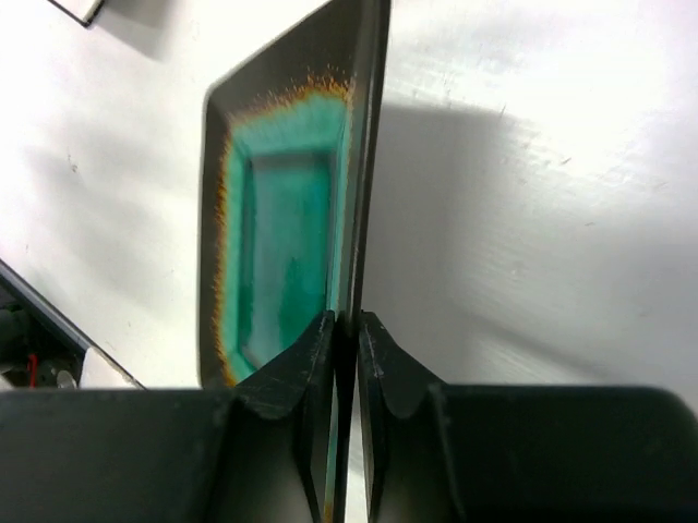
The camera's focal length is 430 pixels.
Looking through the camera, the spot at (544, 260) is about 18.6 cm away.
Comparing how far the spot at (516, 280) and the spot at (384, 306) are from the camera, the farther is the spot at (384, 306).
Of the spot at (173, 116) and the spot at (336, 134), the one farther from the camera is the spot at (173, 116).
A straight line from the spot at (269, 167) to the spot at (544, 260) would be 13.7 cm long.
In camera coordinates, the spot at (269, 167) has a depth of 21.7 cm.
The spot at (155, 183) appears at a camera distance of 31.0 cm.
